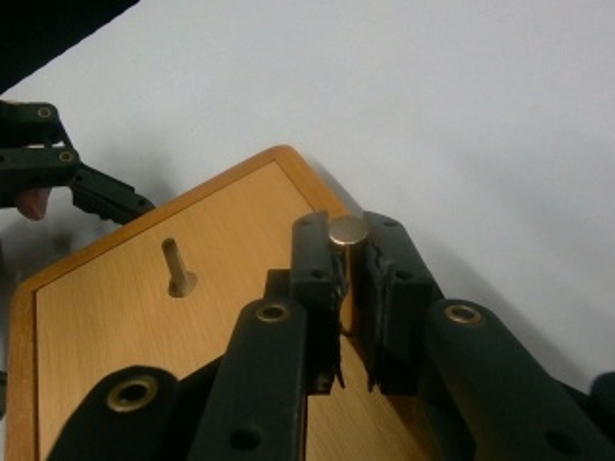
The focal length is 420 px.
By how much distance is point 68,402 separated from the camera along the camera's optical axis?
0.107 m

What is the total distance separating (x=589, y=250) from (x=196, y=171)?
0.560ft

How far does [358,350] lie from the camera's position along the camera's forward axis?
94 mm

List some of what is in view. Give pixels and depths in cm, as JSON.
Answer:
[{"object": "small upright brass-coloured pin", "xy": [348, 229], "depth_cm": 8.6}, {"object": "board", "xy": [108, 317], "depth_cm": 12.8}]

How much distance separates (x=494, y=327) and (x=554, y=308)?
68mm

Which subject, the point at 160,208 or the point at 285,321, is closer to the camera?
the point at 285,321

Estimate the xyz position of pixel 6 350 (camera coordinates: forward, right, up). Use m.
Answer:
(0.191, -0.140, -0.056)

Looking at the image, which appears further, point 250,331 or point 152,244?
point 152,244

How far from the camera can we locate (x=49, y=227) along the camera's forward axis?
235 millimetres

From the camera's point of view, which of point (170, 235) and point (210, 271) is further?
point (170, 235)

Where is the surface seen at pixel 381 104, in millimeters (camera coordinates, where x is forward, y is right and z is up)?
(191, 34, 58)

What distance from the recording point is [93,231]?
8.60 inches

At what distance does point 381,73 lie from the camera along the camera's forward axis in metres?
0.204

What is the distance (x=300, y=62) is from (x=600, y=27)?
13.9 centimetres

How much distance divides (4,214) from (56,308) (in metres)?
0.168

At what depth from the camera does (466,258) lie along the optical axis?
137 millimetres

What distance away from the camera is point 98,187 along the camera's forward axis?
178mm

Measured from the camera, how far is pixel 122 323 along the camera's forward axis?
0.124 metres
